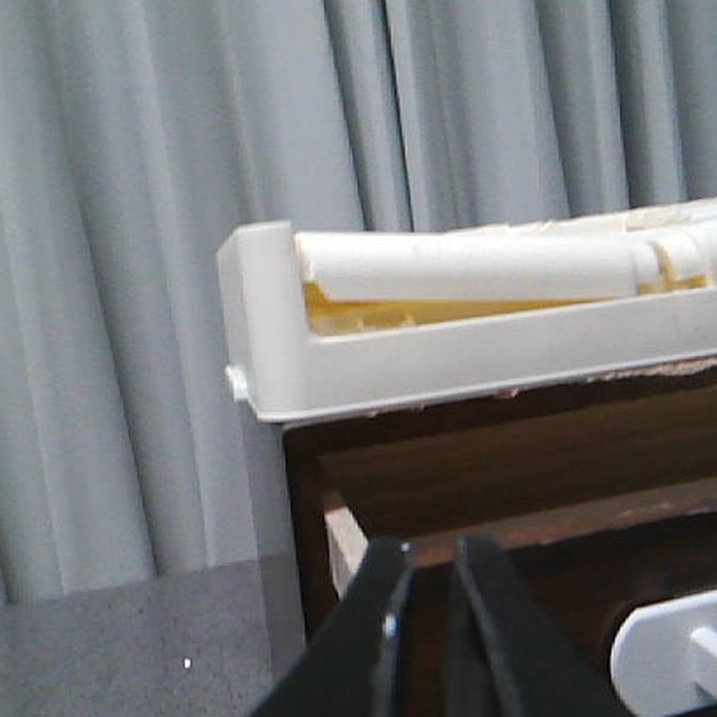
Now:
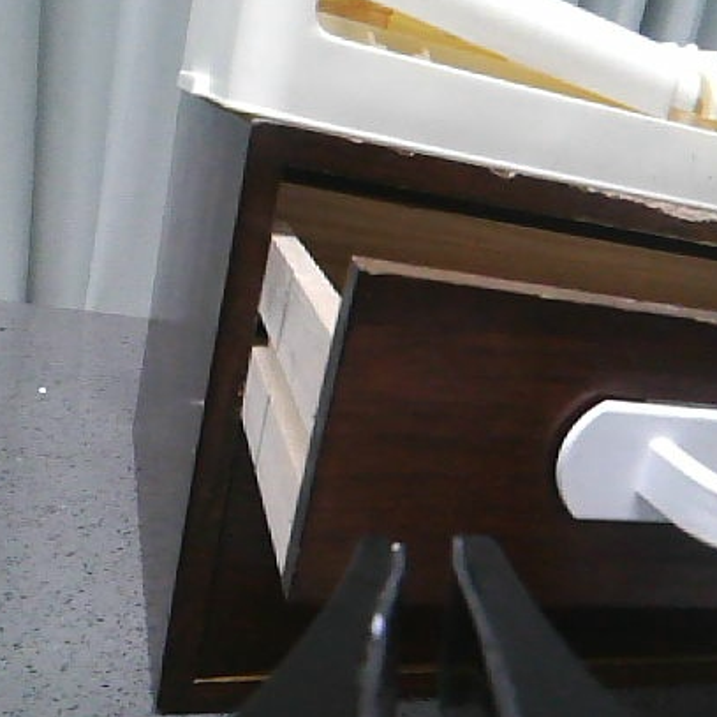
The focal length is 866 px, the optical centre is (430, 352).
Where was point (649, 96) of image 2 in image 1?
[612, 283]
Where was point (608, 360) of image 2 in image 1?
[625, 573]
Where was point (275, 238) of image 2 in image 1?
[328, 517]
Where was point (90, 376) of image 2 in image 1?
[226, 634]
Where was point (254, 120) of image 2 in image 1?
[284, 427]
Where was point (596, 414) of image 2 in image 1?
[630, 625]
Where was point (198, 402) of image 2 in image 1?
hidden
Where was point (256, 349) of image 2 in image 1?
hidden
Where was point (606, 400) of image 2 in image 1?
[636, 608]
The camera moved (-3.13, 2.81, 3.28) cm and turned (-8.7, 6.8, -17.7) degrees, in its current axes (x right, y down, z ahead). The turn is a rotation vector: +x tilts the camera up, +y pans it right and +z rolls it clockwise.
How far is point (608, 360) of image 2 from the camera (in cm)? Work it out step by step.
Same point in image 1: (625, 573)
Lens distortion: small
With the camera's turn undone = (625, 573) rotated by (8.7, -6.8, 17.7) degrees = (464, 468)
Shift in x = 464 - 608 = -144 px
Pixels from centre = 464 - 430 = 34 px
Depth = (focal length * move right - pixels from centre * move ahead) / shift = (866 * (-3.13) - 34 * 3.28) / (-144) = (-2710.58 - 111.52) / (-144) = -2822.1 / (-144) = 19.6 cm
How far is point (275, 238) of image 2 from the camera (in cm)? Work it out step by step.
Same point in image 1: (328, 517)
Lens distortion: small
With the camera's turn undone = (328, 517) rotated by (8.7, -6.8, 17.7) degrees = (199, 333)
Shift in y = 333 - 238 = 95 px
Pixels from centre = 333 - 352 = -19 px
Depth = (focal length * move down - pixels from centre * move ahead) / shift = (866 * 2.81 - (-19) * 3.28) / 95 = (2433.46 - (-62.32)) / 95 = 2495.78 / 95 = 26.3 cm
